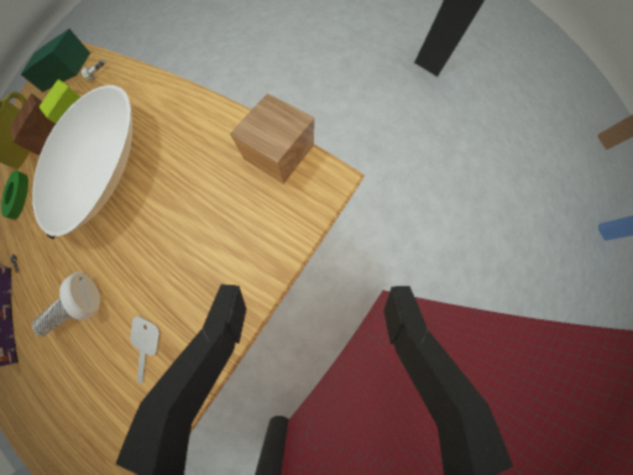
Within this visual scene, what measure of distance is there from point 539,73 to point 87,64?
2.457 m

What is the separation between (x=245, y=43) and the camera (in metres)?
1.020

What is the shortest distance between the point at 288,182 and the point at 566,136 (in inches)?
80.43

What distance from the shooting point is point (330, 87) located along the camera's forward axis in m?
0.984

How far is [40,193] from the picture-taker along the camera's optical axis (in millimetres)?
138

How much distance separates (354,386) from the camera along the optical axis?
0.550 metres

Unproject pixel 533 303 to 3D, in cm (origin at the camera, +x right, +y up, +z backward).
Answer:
(103.8, -31.6, -87.6)

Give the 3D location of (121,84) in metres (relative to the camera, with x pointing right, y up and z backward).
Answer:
(-0.219, 0.172, -0.190)

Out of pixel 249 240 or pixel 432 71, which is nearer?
pixel 249 240

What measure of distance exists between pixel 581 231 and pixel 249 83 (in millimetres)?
2029

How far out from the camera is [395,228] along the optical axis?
903mm

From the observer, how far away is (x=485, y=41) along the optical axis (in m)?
1.112

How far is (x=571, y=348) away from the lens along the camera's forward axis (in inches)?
5.36

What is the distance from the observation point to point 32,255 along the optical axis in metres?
0.160

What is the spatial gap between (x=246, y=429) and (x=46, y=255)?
3.161ft

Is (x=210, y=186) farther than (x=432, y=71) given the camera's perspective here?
No

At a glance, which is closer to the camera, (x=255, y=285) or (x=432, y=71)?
(x=255, y=285)
